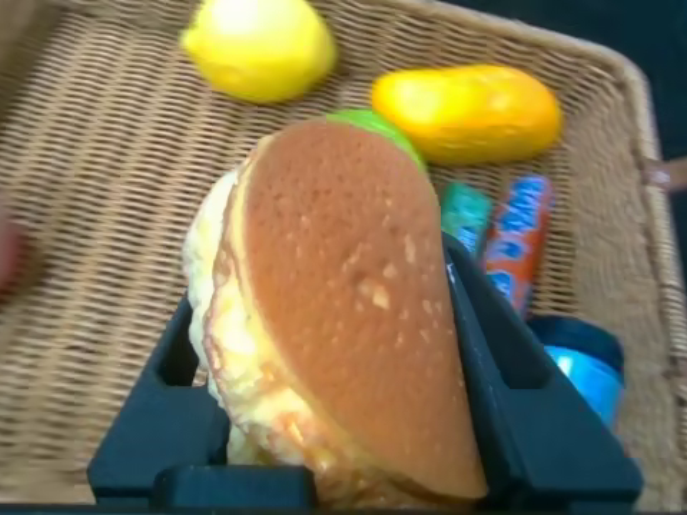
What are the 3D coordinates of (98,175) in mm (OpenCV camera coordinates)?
(-145, -49, 263)

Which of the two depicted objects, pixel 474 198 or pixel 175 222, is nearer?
pixel 175 222

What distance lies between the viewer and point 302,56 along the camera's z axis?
268mm

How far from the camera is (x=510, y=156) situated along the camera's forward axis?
0.996ft

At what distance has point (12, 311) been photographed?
222 millimetres

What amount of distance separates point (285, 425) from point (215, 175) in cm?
24.0

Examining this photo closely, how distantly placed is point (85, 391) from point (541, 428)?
0.698 feet

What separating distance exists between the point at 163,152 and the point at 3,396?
160 mm

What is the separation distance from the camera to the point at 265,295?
0.222ft

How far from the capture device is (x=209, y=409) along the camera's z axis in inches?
3.03

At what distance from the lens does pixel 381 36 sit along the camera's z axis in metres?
0.300

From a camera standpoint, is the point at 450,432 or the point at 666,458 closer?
the point at 450,432

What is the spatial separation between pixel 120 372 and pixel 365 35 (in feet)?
0.814

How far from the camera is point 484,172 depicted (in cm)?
31.8

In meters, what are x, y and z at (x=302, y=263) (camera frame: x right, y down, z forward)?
(-0.007, 0.001, 0.074)

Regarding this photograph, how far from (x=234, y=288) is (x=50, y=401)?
198mm

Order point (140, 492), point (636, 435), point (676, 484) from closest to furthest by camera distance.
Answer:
point (140, 492) < point (676, 484) < point (636, 435)

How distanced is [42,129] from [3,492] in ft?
0.693

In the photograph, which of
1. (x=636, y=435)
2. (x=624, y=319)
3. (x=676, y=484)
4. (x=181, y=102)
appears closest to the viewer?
(x=676, y=484)

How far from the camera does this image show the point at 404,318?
0.082 metres

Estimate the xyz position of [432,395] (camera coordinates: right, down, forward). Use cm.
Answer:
(1.5, 2.3, 7.8)

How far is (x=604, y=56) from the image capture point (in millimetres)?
306
